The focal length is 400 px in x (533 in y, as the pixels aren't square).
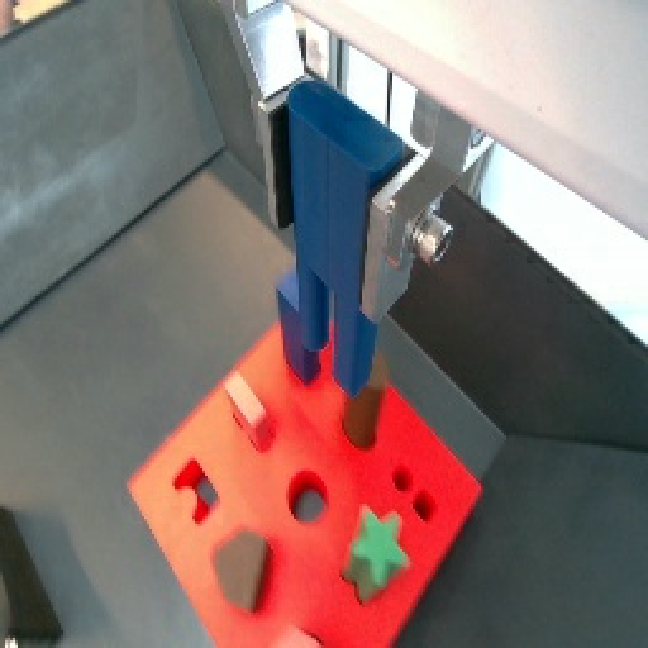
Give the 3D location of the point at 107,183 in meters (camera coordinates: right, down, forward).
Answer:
(-0.283, -0.143, 0.531)

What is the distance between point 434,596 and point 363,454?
0.364 ft

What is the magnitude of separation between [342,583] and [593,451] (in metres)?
0.239

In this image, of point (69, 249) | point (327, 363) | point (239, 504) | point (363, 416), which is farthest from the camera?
point (69, 249)

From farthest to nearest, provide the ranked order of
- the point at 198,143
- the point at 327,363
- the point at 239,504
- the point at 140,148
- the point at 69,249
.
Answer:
the point at 198,143
the point at 140,148
the point at 69,249
the point at 327,363
the point at 239,504

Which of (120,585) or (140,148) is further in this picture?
(140,148)

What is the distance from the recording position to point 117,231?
540 millimetres

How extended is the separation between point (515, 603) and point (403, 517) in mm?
96

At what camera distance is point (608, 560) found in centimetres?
28.7

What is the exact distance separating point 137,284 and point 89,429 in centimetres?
14.8

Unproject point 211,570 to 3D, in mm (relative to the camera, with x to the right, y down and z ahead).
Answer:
(-89, 156, 332)

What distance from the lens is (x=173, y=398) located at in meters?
0.447

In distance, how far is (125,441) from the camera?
42.8 centimetres

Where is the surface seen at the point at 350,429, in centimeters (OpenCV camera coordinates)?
(3.1, 7.1, 35.7)

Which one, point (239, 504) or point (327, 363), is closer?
point (239, 504)

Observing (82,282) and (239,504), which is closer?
(239,504)

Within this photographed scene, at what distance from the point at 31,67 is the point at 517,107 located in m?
0.612

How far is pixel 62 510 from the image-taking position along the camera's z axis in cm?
40.0

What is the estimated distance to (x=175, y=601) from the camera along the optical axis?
367mm

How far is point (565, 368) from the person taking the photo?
352 millimetres

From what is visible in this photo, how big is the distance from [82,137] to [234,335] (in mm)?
287

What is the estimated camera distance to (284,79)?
0.414 feet

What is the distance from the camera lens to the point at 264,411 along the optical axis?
0.334 metres
